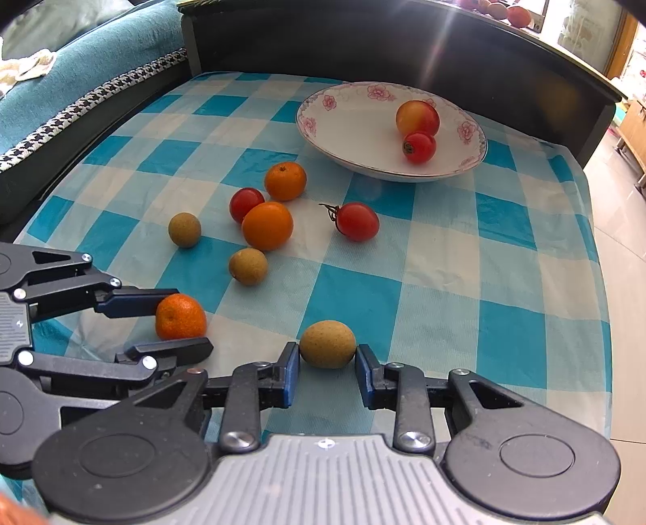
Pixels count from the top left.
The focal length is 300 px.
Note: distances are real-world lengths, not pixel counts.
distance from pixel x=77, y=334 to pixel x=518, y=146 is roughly 0.463 meters
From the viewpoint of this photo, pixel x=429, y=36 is 0.240 meters away.
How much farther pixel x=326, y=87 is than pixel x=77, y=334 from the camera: 0.167 meters.
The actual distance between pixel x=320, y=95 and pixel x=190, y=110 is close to 0.170 meters.
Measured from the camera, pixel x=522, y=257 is 0.192 meters away.
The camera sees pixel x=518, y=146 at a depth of 0.273 meters.
